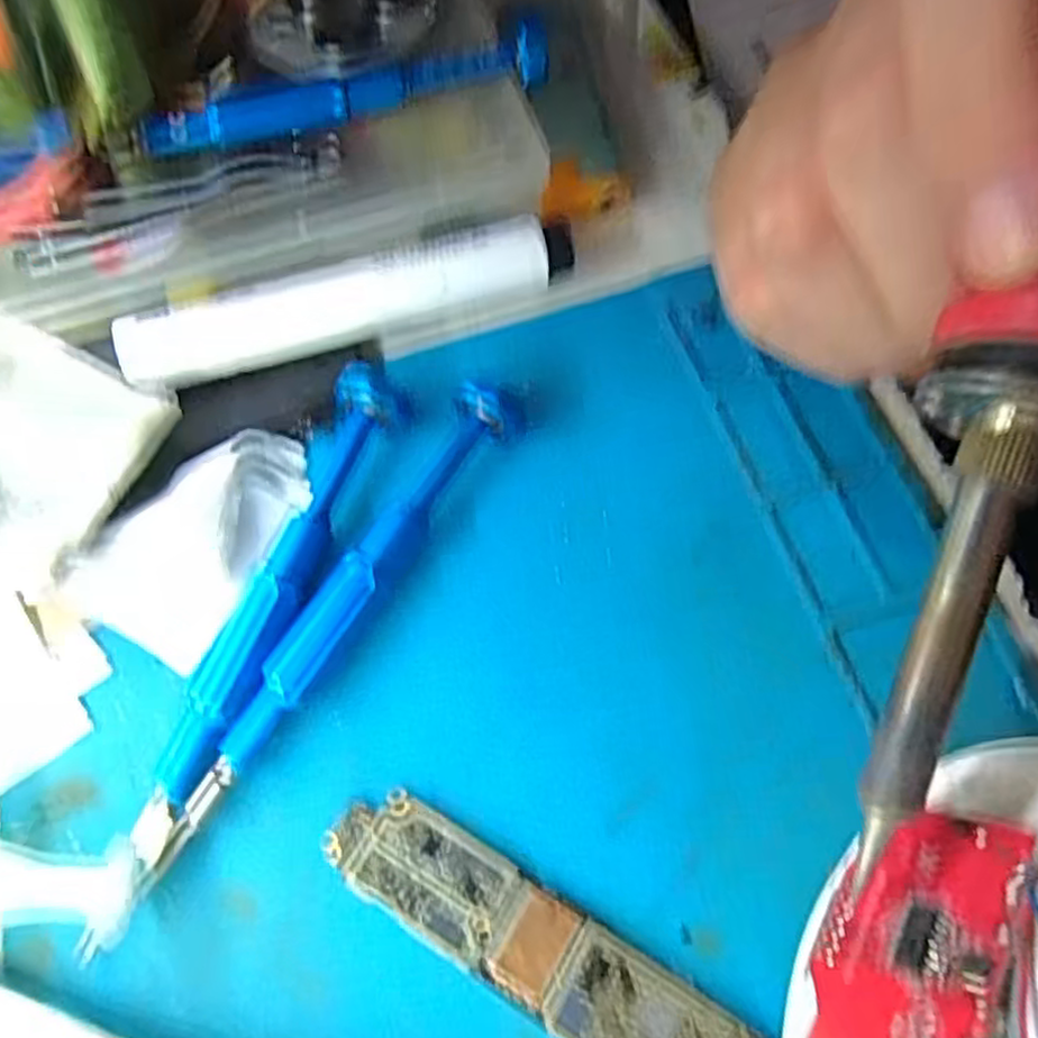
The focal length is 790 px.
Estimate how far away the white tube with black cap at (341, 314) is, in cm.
18.1
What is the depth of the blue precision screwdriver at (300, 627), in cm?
15.7
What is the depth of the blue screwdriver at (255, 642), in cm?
16.1
